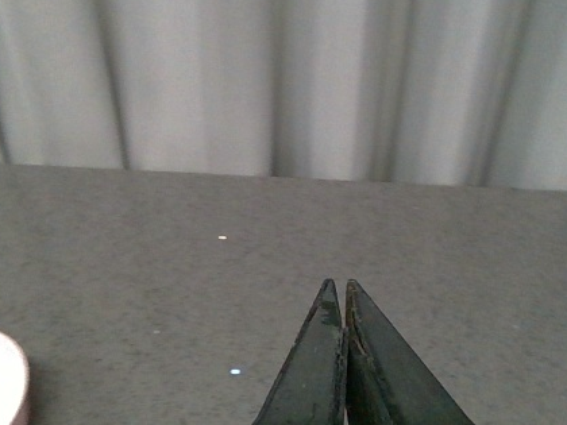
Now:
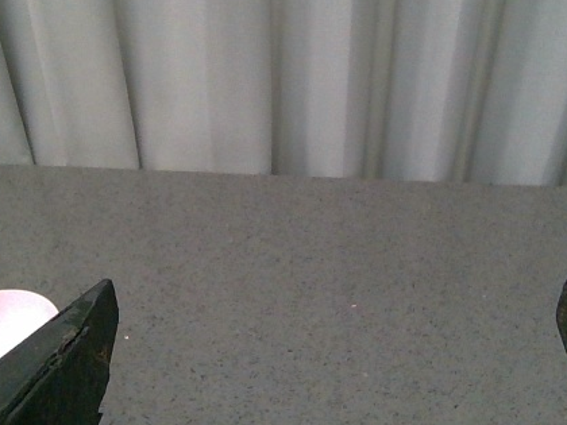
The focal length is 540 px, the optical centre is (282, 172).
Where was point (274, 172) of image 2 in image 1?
[275, 172]
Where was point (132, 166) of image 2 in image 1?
[116, 165]
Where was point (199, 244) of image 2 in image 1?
[190, 261]
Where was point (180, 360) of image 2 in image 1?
[168, 409]
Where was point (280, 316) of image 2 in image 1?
[284, 351]
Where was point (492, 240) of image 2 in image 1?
[520, 257]
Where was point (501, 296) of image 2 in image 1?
[535, 326]
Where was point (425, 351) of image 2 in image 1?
[453, 397]
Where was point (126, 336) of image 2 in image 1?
[105, 377]
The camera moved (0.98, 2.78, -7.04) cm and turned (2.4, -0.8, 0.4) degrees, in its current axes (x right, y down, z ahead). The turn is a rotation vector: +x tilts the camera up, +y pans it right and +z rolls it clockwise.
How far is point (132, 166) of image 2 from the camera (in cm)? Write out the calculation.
In image 1: (116, 165)
Lens distortion: small
Corrected for the turn = (116, 165) rotated by (-2.4, 0.8, -0.4) degrees = (124, 189)
Shift in y = 189 - 166 = 23 px
Pixels from centre = 189 - 172 = 17 px
Depth = (focal length · move down - pixels from centre · move ahead) / shift = (540 · 2.78 - 17 · (-7.04)) / 23 = (1501.2 - (-119.68)) / 23 = 1620.88 / 23 = 70.5 cm
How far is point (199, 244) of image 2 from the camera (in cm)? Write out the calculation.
In image 1: (190, 261)
Lens distortion: small
Corrected for the turn = (190, 261) rotated by (-2.4, 0.8, -0.4) degrees = (198, 285)
Shift in y = 285 - 244 = 41 px
Pixels from centre = 285 - 172 = 113 px
Depth = (focal length · move down - pixels from centre · move ahead) / shift = (540 · 2.78 - 113 · (-7.04)) / 41 = (1501.2 - (-795.52)) / 41 = 2296.72 / 41 = 56.0 cm
